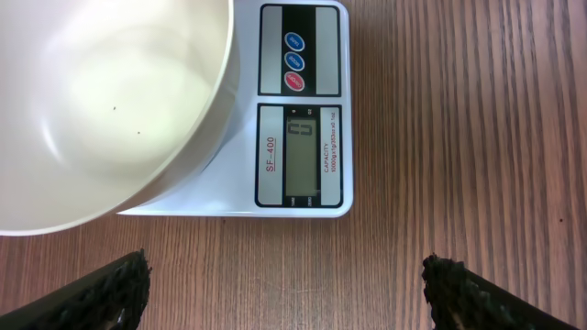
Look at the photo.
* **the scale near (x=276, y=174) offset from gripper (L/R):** Left 0.01m
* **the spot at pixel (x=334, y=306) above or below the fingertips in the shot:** Below
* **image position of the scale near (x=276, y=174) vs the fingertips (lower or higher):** Higher
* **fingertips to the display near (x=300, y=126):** 0.12m
